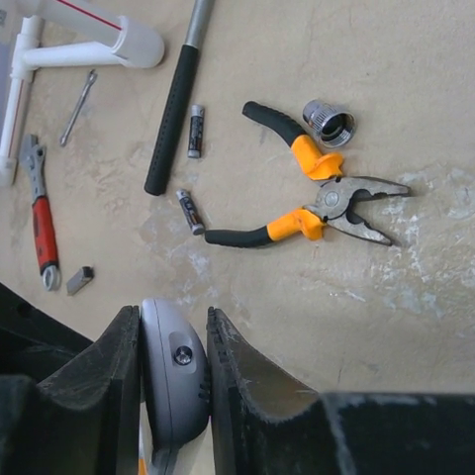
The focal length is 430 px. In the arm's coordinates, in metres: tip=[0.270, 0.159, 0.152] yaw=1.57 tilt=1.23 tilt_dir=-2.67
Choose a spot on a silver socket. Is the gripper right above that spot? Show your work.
Silver socket: at (329, 119)
Going straight down, the gripper lands at: (376, 321)
Error right in the picture: about -0.004 m
Error up in the picture: about 0.109 m
Picture right, in the arm's axes = (cos(yaw), sin(yaw)) = (cos(1.57), sin(1.57)) = (0.001, 1.000)
Picture up, in the arm's axes = (-sin(yaw), cos(yaw)) = (-1.000, 0.001)
Move = error right * picture right + error up * picture up = -0.004 * (0.001, 1.000) + 0.109 * (-1.000, 0.001) = (-0.109, -0.004) m
Target = tip + move = (0.270, 0.159) + (-0.109, -0.004) = (0.161, 0.155) m
Length of the move = sqrt((-0.109)^2 + (-0.004)^2) = 0.109 m
Lined up (within 0.02 m)? 0.109 >= 0.02, so no
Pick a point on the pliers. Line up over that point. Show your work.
Pliers: at (343, 190)
Going straight down, the gripper lands at: (376, 321)
Error right in the picture: about -0.005 m
Error up in the picture: about 0.071 m
Picture right, in the arm's axes = (cos(yaw), sin(yaw)) = (cos(1.57), sin(1.57)) = (0.001, 1.000)
Picture up, in the arm's axes = (-sin(yaw), cos(yaw)) = (-1.000, 0.001)
Move = error right * picture right + error up * picture up = -0.005 * (0.001, 1.000) + 0.071 * (-1.000, 0.001) = (-0.071, -0.005) m
Target = tip + move = (0.270, 0.159) + (-0.071, -0.005) = (0.199, 0.154) m
Length of the move = sqrt((-0.071)^2 + (-0.005)^2) = 0.071 m
Lined up before the move (within 0.02 m)? 0.071 >= 0.02, so no
